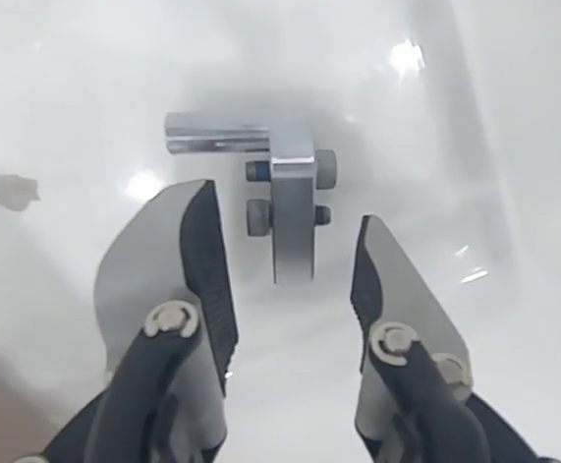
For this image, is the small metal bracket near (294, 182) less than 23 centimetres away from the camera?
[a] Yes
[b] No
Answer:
[a] Yes
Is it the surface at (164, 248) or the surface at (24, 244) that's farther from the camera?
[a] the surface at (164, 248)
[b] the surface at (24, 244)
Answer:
[b] the surface at (24, 244)
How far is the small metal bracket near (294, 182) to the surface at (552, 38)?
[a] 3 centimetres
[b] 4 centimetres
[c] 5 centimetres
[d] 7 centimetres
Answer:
[d] 7 centimetres
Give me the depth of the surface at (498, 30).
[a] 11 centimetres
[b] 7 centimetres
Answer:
[a] 11 centimetres
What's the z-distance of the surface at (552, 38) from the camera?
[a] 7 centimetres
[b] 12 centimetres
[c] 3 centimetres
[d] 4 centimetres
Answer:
[b] 12 centimetres
